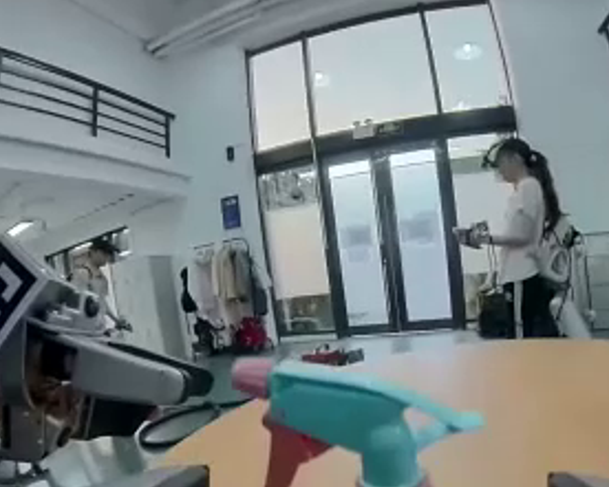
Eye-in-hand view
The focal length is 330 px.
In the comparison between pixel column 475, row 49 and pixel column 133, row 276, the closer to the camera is pixel column 475, row 49.
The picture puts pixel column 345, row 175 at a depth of 4.12 metres.
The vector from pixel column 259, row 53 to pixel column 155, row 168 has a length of 2.12 metres.
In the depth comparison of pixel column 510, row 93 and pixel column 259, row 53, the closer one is pixel column 510, row 93.
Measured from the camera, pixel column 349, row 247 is 4.07 metres away.
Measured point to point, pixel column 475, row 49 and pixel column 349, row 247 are 2.92 metres apart.
